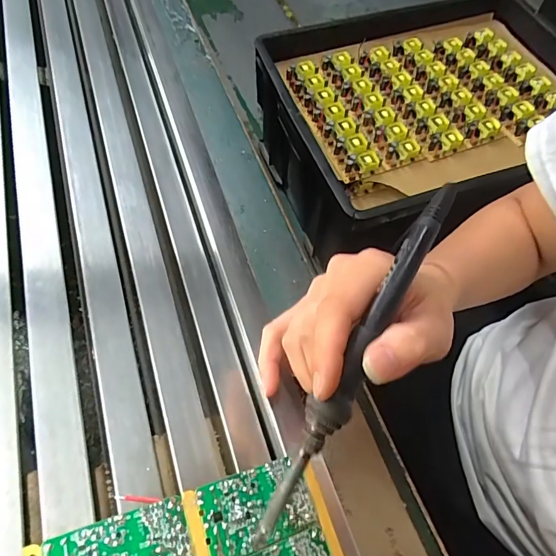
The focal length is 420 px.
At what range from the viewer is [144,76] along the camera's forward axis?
16.87 inches

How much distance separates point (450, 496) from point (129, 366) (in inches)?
16.94

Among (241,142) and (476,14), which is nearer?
(241,142)

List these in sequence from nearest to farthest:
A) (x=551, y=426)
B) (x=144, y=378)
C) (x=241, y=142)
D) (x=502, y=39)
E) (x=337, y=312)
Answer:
(x=337, y=312)
(x=144, y=378)
(x=551, y=426)
(x=241, y=142)
(x=502, y=39)

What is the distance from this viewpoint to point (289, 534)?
8.94 inches

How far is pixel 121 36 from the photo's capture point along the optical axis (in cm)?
45.1

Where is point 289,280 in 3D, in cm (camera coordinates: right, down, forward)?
(1.0, 0.2, 37.9)

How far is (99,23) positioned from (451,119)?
0.54 metres

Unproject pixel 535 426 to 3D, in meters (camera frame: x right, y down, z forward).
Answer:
(0.230, 0.133, 0.385)

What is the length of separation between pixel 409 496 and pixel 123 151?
35.2 cm

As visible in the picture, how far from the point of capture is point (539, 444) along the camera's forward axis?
377 mm

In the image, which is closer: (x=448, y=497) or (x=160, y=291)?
(x=160, y=291)

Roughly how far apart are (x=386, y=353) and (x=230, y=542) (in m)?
0.12

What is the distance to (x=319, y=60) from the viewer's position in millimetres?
734

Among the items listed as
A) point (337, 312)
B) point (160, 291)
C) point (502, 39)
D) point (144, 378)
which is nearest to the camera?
point (337, 312)

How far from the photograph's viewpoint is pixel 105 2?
478 millimetres

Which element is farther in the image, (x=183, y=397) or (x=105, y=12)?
(x=105, y=12)

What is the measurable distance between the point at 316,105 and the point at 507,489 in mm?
583

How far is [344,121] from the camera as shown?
0.67 metres

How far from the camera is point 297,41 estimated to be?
0.76 metres

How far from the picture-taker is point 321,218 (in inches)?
28.74

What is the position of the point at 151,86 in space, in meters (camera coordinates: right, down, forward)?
(-0.128, -0.194, 0.422)

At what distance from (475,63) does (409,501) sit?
0.77m
